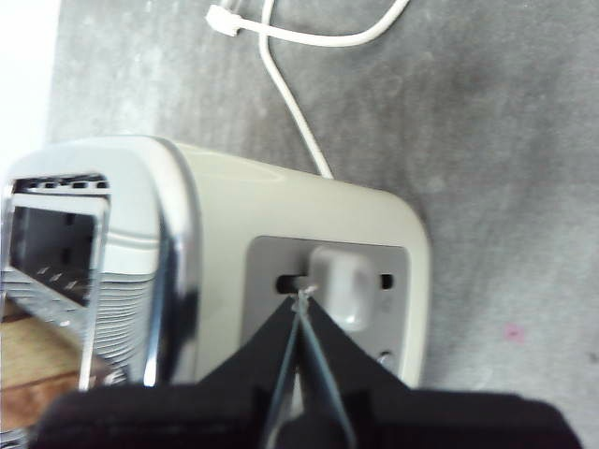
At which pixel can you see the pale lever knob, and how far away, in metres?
(342,284), 0.168 metres

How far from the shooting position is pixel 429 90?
0.271m

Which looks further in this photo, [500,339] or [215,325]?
[500,339]

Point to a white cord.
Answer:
(294, 103)

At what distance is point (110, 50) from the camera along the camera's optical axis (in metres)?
0.657

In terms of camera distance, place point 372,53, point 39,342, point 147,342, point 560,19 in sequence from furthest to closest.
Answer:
point 372,53
point 560,19
point 39,342
point 147,342

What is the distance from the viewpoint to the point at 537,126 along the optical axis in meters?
0.225

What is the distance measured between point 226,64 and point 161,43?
0.160 m

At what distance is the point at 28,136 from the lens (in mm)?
913

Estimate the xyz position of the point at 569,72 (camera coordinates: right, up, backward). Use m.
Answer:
(0.134, 0.077, -0.216)

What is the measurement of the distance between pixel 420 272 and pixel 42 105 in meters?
0.972

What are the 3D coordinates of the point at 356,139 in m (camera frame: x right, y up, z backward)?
(0.036, 0.061, -0.308)

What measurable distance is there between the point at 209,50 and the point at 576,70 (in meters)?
0.362

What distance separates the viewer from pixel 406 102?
0.923 feet

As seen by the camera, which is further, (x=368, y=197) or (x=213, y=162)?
(x=368, y=197)

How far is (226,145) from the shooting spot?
425 millimetres

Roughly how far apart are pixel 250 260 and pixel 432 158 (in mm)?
164

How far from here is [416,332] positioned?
0.230 meters

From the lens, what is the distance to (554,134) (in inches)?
8.62
